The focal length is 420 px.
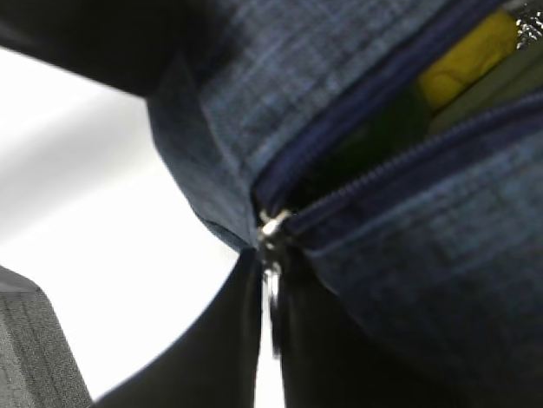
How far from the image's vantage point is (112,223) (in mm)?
265

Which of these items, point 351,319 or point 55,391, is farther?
point 55,391

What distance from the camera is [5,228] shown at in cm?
27.9

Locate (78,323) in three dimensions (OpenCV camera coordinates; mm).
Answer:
(-109, 67, 246)

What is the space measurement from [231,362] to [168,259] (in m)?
0.189

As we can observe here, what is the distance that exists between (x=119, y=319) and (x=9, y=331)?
3.220 feet

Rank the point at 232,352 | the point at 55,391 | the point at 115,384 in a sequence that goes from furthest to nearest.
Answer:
the point at 55,391
the point at 115,384
the point at 232,352

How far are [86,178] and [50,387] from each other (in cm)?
87.5

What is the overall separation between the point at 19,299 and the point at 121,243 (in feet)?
3.193

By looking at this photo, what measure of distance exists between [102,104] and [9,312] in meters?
0.964

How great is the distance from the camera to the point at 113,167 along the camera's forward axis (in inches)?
11.00

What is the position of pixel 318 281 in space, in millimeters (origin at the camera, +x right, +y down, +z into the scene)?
(10, 17, 95)

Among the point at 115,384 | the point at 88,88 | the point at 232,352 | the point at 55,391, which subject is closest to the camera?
the point at 232,352

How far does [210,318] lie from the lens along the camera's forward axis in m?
0.083

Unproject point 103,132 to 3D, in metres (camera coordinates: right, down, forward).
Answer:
(-0.115, -0.049, 0.291)

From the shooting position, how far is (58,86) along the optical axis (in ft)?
1.031

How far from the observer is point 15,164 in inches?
11.69

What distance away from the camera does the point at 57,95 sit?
0.311m

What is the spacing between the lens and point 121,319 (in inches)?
9.54

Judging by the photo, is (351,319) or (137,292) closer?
(351,319)

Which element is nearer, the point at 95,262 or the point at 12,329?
the point at 95,262

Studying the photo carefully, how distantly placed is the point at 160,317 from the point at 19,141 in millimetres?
171

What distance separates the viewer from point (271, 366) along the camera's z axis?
0.218 metres
